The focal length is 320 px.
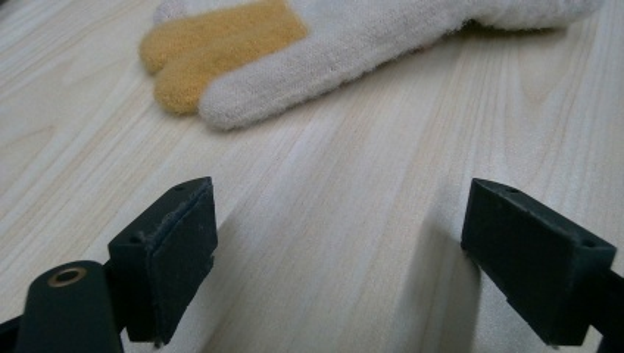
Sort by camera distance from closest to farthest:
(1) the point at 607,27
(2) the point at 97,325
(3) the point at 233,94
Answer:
(2) the point at 97,325
(3) the point at 233,94
(1) the point at 607,27

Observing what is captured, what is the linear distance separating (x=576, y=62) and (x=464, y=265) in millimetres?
116

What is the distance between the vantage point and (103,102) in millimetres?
131

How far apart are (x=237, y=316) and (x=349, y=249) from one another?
0.130 feet

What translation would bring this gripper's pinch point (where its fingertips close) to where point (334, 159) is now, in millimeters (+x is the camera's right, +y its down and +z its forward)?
(-1, -14, 6)

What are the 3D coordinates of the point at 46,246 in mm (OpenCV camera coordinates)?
(-86, 23, 103)

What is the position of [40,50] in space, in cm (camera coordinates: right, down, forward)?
(-12.4, -5.8, 14.5)

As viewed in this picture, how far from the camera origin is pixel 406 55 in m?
0.145

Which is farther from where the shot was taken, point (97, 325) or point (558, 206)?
point (558, 206)

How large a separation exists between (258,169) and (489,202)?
0.245ft

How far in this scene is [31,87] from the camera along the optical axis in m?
0.134

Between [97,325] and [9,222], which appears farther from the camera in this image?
[9,222]

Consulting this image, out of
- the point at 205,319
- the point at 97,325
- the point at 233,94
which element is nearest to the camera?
the point at 97,325

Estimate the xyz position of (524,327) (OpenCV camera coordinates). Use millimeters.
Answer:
(62, 44, 93)

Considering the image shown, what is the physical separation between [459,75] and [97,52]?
0.163 metres

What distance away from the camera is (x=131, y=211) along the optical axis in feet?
0.357

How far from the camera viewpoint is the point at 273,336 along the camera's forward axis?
91 mm

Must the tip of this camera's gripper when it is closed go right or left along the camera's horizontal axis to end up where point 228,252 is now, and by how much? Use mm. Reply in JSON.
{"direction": "left", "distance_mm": 36}

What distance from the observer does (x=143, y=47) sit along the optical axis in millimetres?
135

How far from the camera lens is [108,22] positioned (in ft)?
0.507

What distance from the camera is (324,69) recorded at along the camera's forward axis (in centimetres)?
12.5

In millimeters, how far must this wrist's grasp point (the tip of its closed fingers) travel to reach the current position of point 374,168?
17

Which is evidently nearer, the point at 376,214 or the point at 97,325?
the point at 97,325

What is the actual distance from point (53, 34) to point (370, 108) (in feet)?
0.500

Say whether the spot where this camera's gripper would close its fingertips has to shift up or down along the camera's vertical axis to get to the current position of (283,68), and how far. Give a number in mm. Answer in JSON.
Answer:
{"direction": "up", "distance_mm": 49}

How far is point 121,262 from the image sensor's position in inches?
2.32

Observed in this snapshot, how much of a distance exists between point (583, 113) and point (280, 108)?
0.124 meters
